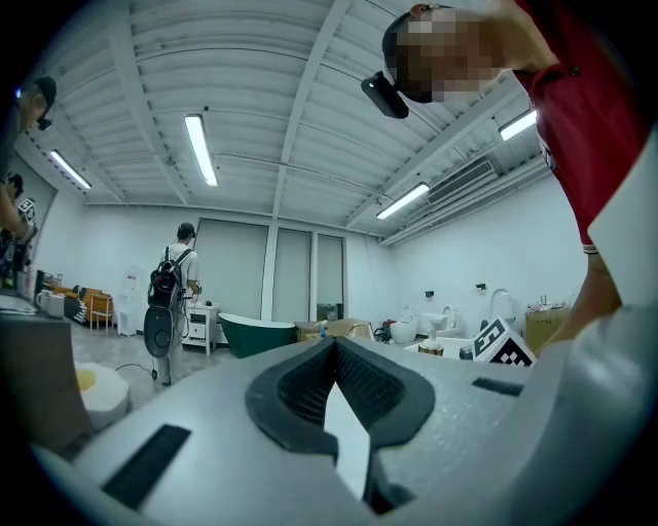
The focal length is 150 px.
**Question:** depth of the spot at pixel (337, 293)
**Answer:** approximately 3.784 meters

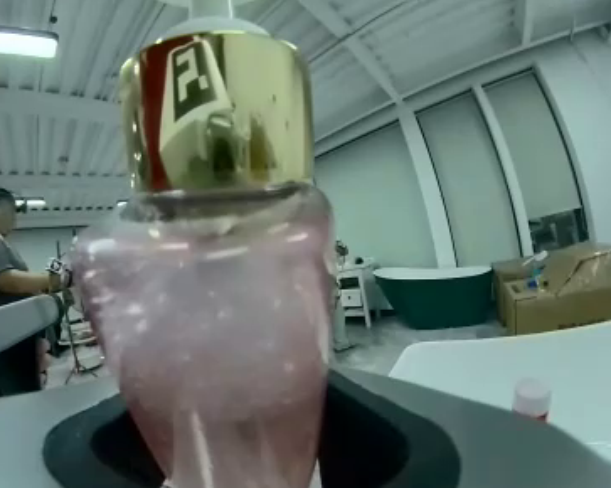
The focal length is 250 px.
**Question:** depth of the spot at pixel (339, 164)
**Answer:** approximately 4.137 meters

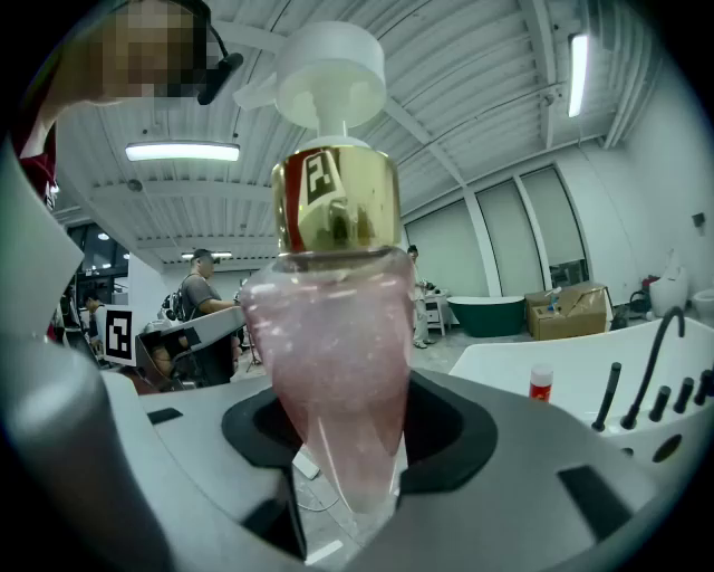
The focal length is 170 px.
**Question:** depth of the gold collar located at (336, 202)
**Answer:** approximately 0.074 meters

